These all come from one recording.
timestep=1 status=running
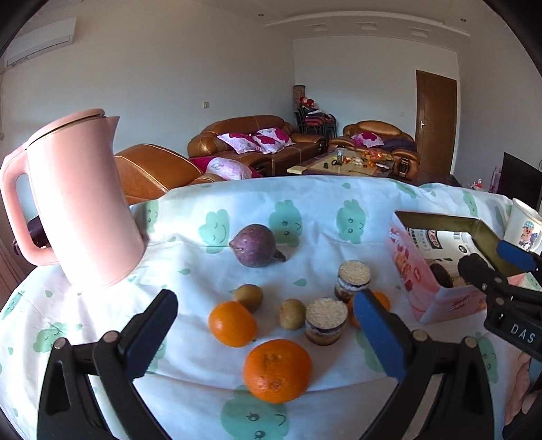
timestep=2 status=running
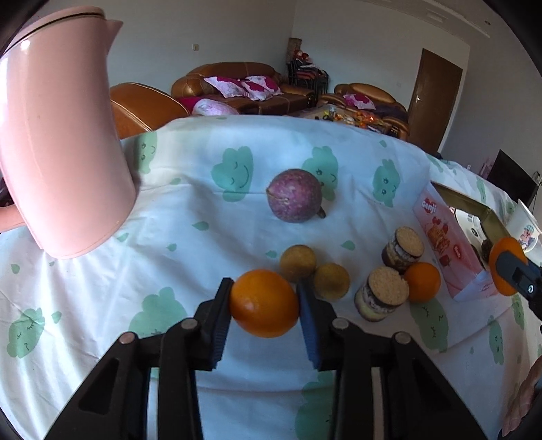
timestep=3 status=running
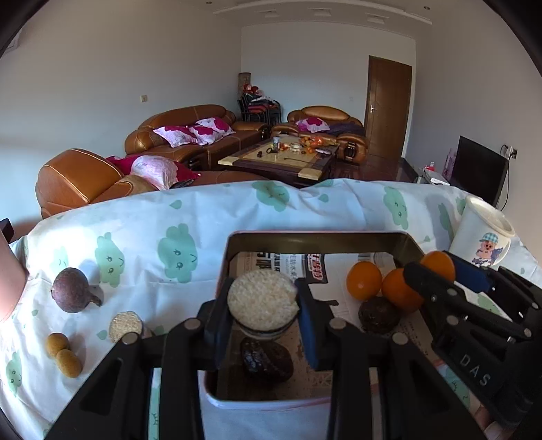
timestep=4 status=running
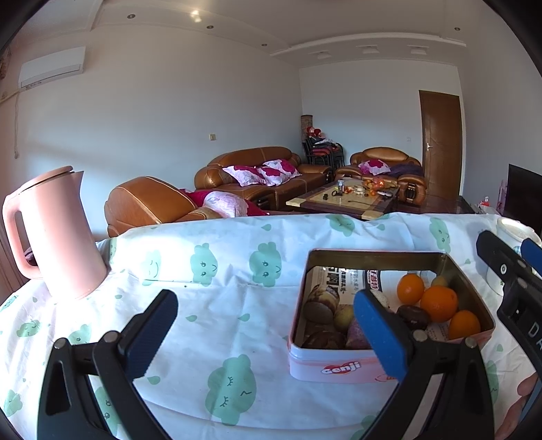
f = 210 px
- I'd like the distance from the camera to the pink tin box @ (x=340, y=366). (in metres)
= 0.12
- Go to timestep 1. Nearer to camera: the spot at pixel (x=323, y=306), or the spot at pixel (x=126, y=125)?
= spot at pixel (x=323, y=306)
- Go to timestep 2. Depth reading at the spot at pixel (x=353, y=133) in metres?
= 0.24
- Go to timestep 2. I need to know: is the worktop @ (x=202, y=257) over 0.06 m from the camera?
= Yes.
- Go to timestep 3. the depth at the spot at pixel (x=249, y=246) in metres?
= 0.21
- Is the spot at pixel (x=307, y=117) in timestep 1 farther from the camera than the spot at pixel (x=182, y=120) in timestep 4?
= Yes.
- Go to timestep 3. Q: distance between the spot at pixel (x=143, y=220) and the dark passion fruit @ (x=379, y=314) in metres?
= 0.25
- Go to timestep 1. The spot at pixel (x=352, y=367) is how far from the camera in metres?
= 0.12
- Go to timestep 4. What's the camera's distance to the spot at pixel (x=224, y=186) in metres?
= 2.35
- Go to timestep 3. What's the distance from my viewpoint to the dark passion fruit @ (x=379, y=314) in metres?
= 0.14
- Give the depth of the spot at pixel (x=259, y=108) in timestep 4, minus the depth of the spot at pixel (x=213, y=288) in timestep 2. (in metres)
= 3.14
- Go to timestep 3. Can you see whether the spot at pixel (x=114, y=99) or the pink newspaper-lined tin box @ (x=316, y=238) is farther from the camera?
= spot at pixel (x=114, y=99)
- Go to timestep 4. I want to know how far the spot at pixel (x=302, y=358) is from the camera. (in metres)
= 0.13
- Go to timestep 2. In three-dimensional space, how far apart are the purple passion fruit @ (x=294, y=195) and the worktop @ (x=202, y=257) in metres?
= 0.09
